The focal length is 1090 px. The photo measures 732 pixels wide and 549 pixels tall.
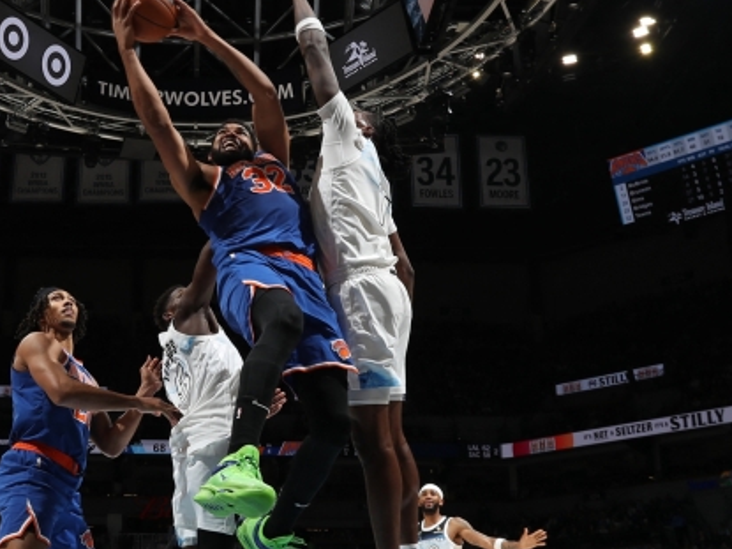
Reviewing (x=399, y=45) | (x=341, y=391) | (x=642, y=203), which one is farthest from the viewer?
(x=642, y=203)

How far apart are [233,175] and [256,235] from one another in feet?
0.95

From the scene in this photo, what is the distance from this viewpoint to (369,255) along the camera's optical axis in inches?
179

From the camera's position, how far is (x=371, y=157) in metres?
4.79

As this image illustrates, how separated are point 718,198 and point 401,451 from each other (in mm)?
21581

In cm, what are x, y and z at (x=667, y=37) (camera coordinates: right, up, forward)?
(620, 488, 2335)

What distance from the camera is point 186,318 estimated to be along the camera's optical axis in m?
4.83

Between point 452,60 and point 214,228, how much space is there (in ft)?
40.4

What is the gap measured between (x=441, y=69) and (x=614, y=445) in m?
18.6

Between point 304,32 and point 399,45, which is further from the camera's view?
point 399,45

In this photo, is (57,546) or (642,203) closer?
(57,546)

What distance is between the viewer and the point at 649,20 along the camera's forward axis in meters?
17.8

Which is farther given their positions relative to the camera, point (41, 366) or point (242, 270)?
point (41, 366)

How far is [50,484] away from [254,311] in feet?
6.11

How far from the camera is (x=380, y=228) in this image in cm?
465

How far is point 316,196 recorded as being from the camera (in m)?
4.61

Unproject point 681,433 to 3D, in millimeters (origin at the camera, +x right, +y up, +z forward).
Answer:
(8617, -4380, 30570)

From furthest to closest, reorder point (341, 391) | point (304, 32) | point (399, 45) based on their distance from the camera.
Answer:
point (399, 45) → point (304, 32) → point (341, 391)

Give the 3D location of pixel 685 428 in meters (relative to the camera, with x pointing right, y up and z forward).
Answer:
(8.44, -4.10, 29.64)

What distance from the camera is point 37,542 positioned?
4.94 metres

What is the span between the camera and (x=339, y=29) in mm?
18097

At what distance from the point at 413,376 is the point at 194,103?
18.8 meters

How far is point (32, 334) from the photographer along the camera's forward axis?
5196 millimetres
